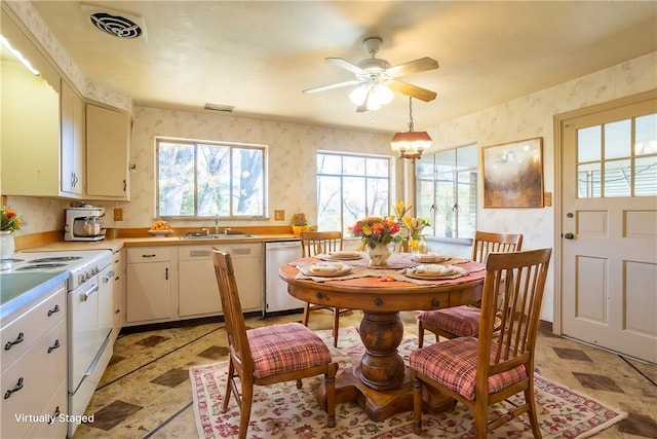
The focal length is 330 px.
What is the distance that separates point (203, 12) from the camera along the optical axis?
2027mm

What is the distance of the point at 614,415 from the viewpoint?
189 centimetres

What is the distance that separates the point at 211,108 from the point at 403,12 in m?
2.56

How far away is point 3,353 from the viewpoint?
3.47ft

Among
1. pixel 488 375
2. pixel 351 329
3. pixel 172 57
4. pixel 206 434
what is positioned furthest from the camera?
pixel 351 329

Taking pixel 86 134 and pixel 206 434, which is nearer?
pixel 206 434

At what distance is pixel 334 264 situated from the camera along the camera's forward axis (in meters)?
2.06

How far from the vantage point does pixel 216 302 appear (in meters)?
3.58

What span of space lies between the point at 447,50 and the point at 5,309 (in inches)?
112

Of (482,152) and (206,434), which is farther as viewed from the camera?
(482,152)

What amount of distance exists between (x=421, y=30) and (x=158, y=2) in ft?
5.34

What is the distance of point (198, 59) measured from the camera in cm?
263

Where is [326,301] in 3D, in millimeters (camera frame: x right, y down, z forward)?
(-8, 415, 1688)

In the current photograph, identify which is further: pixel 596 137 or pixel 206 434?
pixel 596 137

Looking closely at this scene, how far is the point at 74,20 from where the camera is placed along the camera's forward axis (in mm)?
2111

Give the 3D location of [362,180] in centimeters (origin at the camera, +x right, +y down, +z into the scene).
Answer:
(53, -61, 518)

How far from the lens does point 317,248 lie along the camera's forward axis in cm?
325

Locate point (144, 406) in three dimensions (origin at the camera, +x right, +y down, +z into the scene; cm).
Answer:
(-112, 114, 203)

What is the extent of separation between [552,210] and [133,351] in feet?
13.3

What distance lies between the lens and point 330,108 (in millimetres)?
3889

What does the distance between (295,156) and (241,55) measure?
2.03 metres

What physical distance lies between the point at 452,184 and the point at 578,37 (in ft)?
7.90

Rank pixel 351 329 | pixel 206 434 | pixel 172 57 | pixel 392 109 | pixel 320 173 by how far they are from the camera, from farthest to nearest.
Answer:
pixel 320 173 → pixel 392 109 → pixel 351 329 → pixel 172 57 → pixel 206 434
